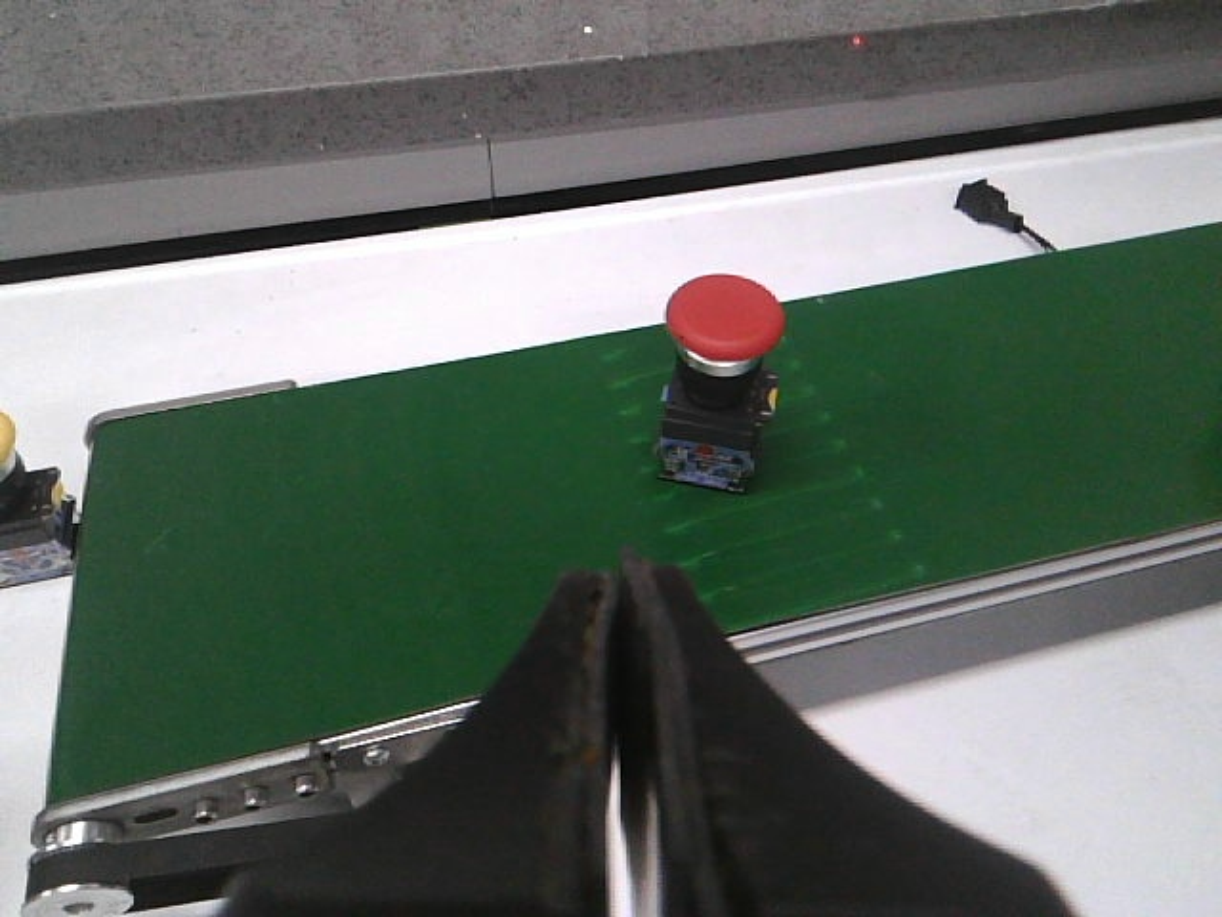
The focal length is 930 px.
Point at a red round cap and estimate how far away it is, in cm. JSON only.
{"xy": [722, 316], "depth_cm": 29.3}
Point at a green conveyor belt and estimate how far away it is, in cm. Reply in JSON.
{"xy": [316, 562], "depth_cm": 32.1}
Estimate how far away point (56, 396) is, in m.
0.462
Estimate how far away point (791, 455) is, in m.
0.353
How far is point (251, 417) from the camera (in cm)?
36.5
